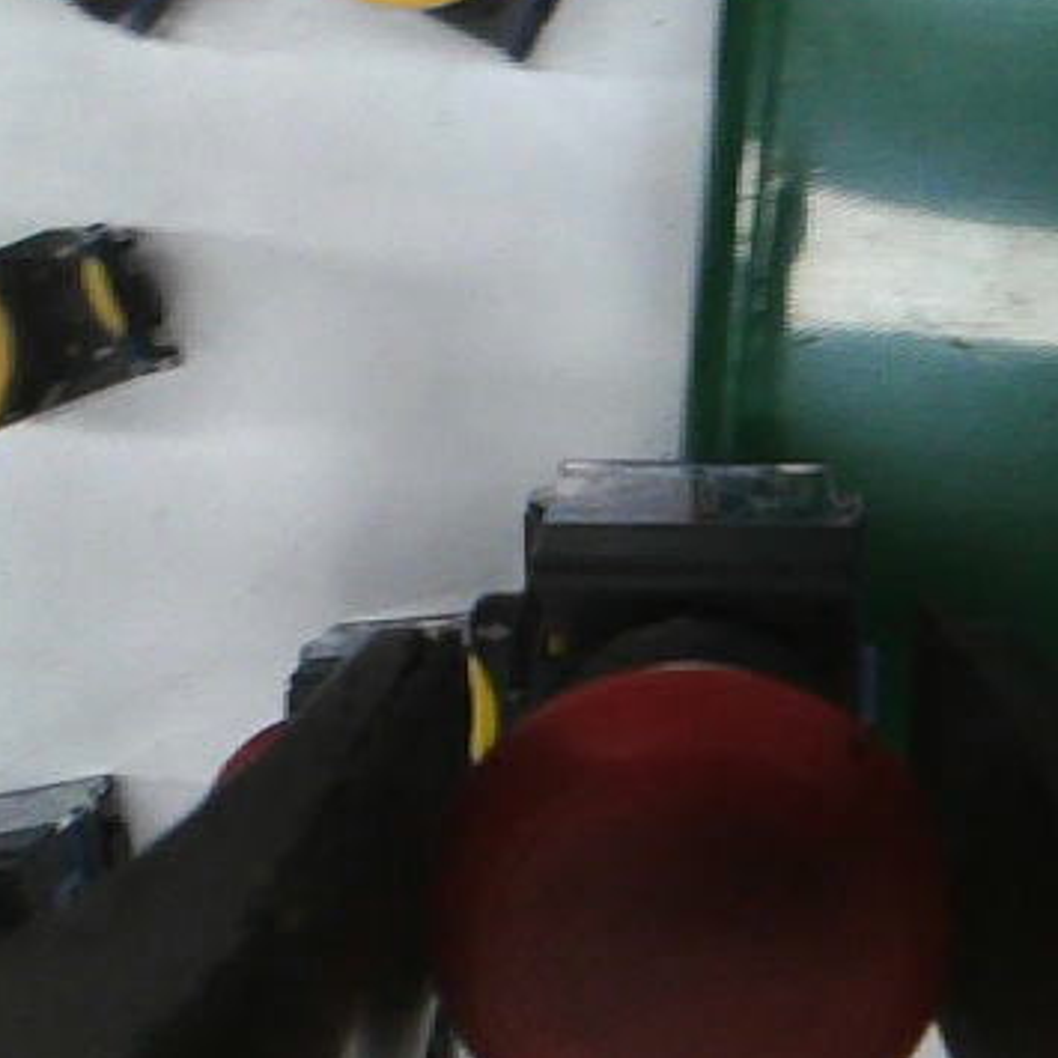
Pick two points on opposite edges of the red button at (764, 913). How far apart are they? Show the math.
Real size ≈ 3.7 cm
Edge pixels: (436, 913), (946, 913)
Size in pixels = 946 - 436 = 510 px
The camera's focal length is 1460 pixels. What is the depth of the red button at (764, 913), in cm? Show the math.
Distance = focal length · real size / size in pixels = 1460 · 3.7 / 510 = 10.6 cm
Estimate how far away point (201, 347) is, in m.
0.289
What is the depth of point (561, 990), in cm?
10.4
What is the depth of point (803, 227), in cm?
21.5
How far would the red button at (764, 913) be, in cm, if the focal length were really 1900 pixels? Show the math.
Distance = focal length · real size / size in pixels = 1900 · 3.7 / 510 = 13.8 cm
